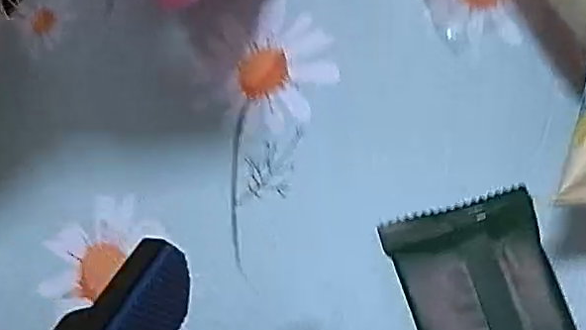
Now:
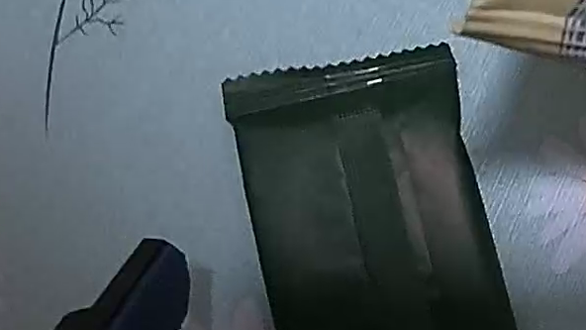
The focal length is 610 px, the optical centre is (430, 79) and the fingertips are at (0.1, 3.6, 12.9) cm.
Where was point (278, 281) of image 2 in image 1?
out of view
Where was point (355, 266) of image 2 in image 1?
out of view
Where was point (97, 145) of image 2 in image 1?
[285, 276]
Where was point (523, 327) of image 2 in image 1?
out of view
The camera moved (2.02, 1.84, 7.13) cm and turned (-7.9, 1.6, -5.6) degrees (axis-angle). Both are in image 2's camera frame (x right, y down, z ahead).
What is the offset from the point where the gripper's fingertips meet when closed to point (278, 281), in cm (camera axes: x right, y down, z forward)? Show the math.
Same point in image 1: out of view, so can't triangulate
Depth by eye ≈ 11.9 cm
Right of the camera ≈ -3.2 cm
Down from the camera ≈ 4.2 cm
From the fingertips = (right, down, depth) - fingertips = (-3.2, 4.2, 11.9) - (0.1, 3.6, 12.9) = (-3.3, 0.6, -1.0) cm
If I closed now, would that point be between the fingertips? maybe
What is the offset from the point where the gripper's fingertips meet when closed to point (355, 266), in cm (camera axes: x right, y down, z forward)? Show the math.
Same point in image 1: out of view, so can't triangulate
Depth by eye ≈ 12.0 cm
Right of the camera = (x - centre x) × depth / focal length = (355 - 430) × 12.0 / 610 = -1.5 cm
Down from the camera = (y - centre y) × depth / focal length = (266 - 79) × 12.0 / 610 = 3.7 cm
From the fingertips = (right, down, depth) - fingertips = (-1.5, 3.7, 12.0) - (0.1, 3.6, 12.9) = (-1.6, 0.1, -0.9) cm
If I closed now, would that point be between the fingertips? yes
